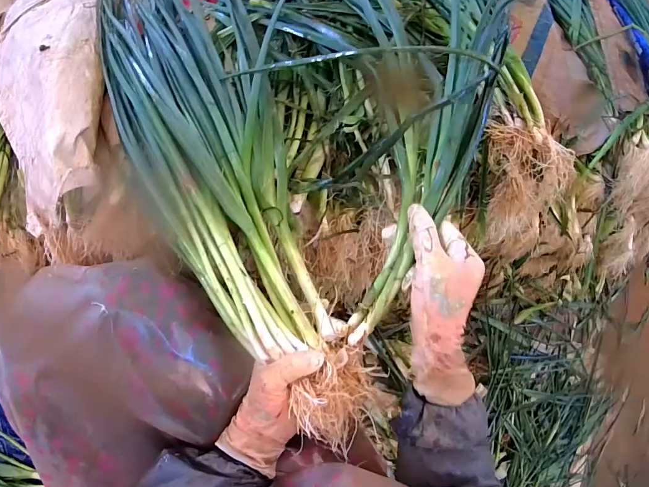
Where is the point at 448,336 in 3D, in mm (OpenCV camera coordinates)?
(106, 75, 304)

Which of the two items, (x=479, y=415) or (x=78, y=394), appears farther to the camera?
(x=479, y=415)

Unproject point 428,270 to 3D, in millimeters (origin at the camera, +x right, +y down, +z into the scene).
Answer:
(87, 21, 310)

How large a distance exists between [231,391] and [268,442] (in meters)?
0.063

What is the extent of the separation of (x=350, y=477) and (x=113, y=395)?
0.732 ft

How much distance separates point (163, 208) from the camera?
400 mm

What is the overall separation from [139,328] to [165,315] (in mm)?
32

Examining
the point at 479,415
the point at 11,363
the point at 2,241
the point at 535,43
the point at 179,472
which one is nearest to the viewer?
the point at 11,363

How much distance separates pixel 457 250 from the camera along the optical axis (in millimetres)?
316

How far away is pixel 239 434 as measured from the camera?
32.1 cm

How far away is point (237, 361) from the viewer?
371 millimetres

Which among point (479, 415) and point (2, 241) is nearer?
point (479, 415)

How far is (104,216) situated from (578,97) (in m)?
0.815

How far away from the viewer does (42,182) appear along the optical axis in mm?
402

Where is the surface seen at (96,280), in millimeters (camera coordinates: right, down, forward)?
(-208, 32, 305)

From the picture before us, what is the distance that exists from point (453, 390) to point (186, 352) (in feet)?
0.808

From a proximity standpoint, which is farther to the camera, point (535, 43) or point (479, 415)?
point (535, 43)

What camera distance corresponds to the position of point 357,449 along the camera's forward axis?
1.407 ft

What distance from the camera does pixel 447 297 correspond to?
0.303 metres

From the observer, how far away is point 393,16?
0.396 meters

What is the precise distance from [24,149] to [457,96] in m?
0.574

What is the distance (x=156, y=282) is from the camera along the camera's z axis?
0.347 metres

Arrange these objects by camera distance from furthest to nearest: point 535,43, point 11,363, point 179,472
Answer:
1. point 535,43
2. point 179,472
3. point 11,363
